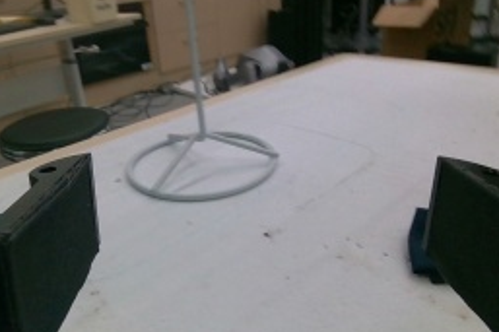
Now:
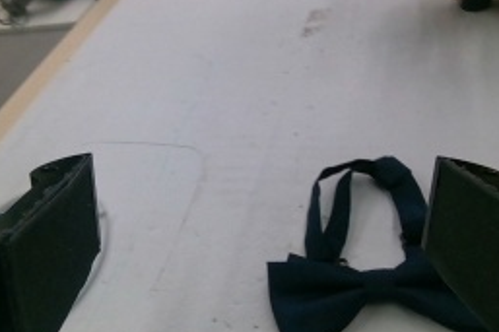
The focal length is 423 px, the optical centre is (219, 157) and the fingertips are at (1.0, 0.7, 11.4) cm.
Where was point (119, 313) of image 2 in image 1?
[265, 210]
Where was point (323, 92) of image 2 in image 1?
out of view
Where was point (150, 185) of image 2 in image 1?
[319, 156]
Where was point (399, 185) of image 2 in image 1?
out of view
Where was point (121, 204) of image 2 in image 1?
[290, 158]
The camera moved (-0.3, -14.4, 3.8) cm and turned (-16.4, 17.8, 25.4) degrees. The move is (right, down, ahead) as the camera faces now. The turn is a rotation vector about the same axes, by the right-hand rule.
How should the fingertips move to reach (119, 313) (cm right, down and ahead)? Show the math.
Same point in image 1: (265, 210)
Lens distortion: small
Without the rotation = (265, 210) rotated by (16.4, -17.8, -25.4) degrees = (127, 95)
Disparity in y = 95 − 313 = -218 px
Pixels from centre = 95 − 157 = -62 px
Depth = (focal length × move down − pixels from centre × move ahead) / disparity = (423 × (-14.4) − (-62) × 3.8) / (-218) = (-6091.2 − (-235.6)) / (-218) = -5855.6 / (-218) = 26.9 cm
Right of the camera = (x − centre x) × depth / focal length = (119 − 219) × 26.9 / 423 = -6.4 cm
Down from the camera = (y − centre y) × depth / focal length = (313 − 157) × 26.9 / 423 = 9.9 cm
From the fingertips = (right, down, depth) − fingertips = (-6.4, 9.9, 26.9) − (1.0, 0.7, 11.4) = (-7.4, 9.2, 15.5) cm
Is that point where the fingertips would close? no
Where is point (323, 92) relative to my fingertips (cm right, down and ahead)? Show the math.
Same point in image 1: out of view, so can't triangulate
Estimated depth ≈ 36.0 cm
Right of the camera = (x − centre x) × depth / focal length = (323 − 219) × 36.0 / 423 = 8.9 cm
Down from the camera = (y − centre y) × depth / focal length = (92 − 157) × 36.0 / 423 = -5.5 cm
From the fingertips = (right, down, depth) − fingertips = (8.9, -5.5, 36.0) − (1.0, 0.7, 11.4) = (7.9, -6.2, 24.6) cm
Is that point where the fingertips would close? no
